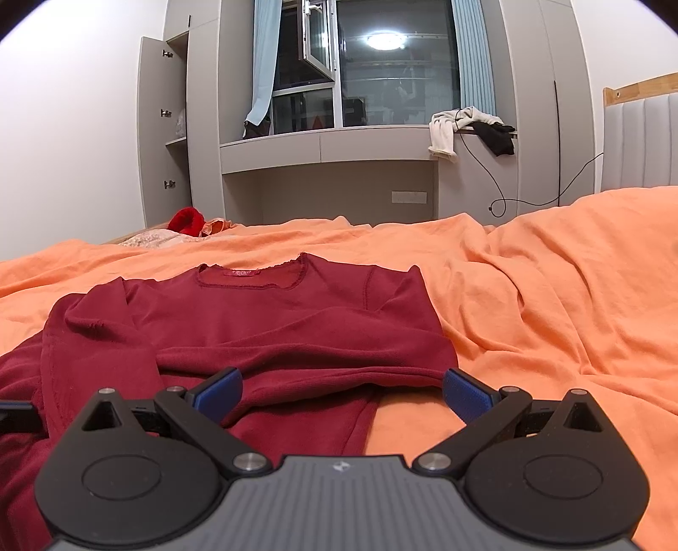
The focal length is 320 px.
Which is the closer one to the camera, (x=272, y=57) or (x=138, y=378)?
(x=138, y=378)

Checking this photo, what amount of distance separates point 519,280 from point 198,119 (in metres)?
2.209

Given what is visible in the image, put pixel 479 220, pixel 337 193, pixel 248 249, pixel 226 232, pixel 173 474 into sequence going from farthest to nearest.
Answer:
pixel 337 193
pixel 479 220
pixel 226 232
pixel 248 249
pixel 173 474

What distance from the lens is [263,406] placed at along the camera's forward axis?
0.610ft

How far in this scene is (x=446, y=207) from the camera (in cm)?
166.4

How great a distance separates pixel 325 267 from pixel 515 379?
0.282 m

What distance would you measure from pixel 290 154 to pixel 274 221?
770mm

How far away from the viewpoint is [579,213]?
383 millimetres

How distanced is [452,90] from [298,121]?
133.1 centimetres

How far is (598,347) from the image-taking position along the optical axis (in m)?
0.231

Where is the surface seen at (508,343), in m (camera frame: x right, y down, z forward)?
(0.153, 0.043, 0.264)

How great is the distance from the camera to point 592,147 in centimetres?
127.0

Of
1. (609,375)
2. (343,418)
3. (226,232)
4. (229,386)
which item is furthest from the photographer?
(226,232)

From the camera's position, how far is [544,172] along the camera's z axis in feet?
4.710

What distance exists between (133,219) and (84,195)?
44.1 cm

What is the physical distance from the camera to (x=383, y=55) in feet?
6.849

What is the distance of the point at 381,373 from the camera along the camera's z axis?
0.198 m

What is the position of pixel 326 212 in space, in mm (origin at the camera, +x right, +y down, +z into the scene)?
(-133, -641, 2333)

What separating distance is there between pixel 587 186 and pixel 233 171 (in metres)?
2.225

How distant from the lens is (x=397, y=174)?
2134 millimetres

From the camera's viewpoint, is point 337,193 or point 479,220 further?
point 337,193

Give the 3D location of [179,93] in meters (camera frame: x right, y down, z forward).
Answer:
(-1.310, -1.616, 1.862)

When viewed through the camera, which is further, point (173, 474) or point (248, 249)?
point (248, 249)
